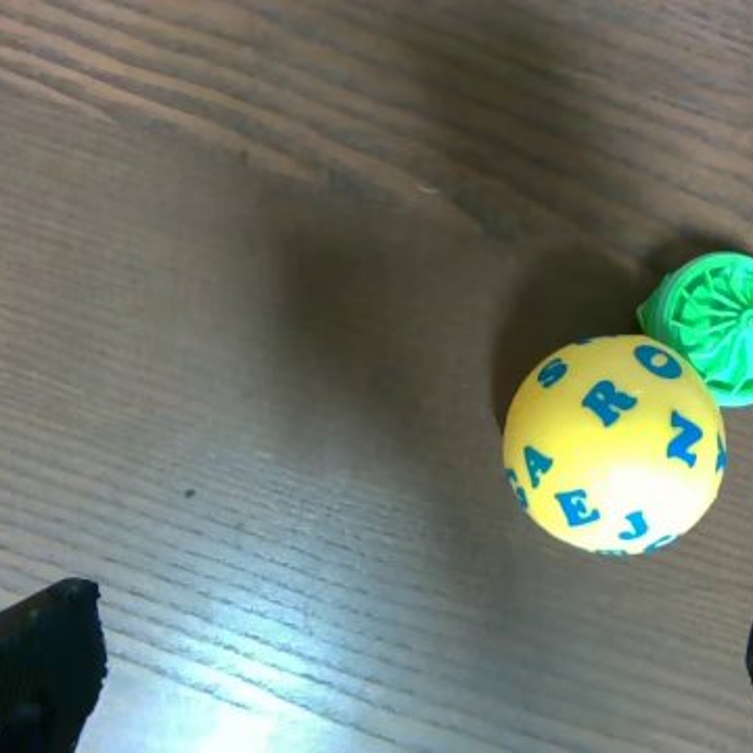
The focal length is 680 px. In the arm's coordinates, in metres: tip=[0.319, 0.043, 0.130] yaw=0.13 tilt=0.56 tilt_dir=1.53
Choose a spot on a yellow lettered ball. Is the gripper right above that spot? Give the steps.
Yellow lettered ball: pixel (615, 444)
Where the gripper would land: (371, 514)
Error right in the image ≈ 0.062 m
Error up in the image ≈ 0.025 m
Image right, in the arm's axes = (cos(yaw), sin(yaw)) = (cos(0.13), sin(0.13)) = (0.992, 0.130)
Image up, in the arm's axes = (-sin(yaw), cos(yaw)) = (-0.130, 0.992)
Move = error right × image right + error up × image up = 0.062 × (0.992, 0.130) + 0.025 × (-0.130, 0.992) = (0.058, 0.033) m
New position = tip + move = (0.319, 0.043) + (0.058, 0.033) = (0.377, 0.076) m
Distance to move = √(0.058² + 0.033²) = 0.067 m
Lined up (within 0.02 m)? 0.067 ≥ 0.02, so no
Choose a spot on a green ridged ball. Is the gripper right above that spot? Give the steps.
Green ridged ball: pixel (726, 325)
Where the gripper would land: (371, 514)
Error right in the image ≈ 0.112 m
Error up in the image ≈ 0.064 m
Image right, in the arm's axes = (cos(yaw), sin(yaw)) = (cos(0.13), sin(0.13)) = (0.992, 0.130)
Image up, in the arm's axes = (-sin(yaw), cos(yaw)) = (-0.130, 0.992)
Move = error right × image right + error up × image up = 0.112 × (0.992, 0.130) + 0.064 × (-0.130, 0.992) = (0.103, 0.078) m
New position = tip + move = (0.319, 0.043) + (0.103, 0.078) = (0.422, 0.121) m
Distance to move = √(0.103² + 0.078²) = 0.129 m
Lined up (within 0.02 m)? 0.129 ≥ 0.02, so no
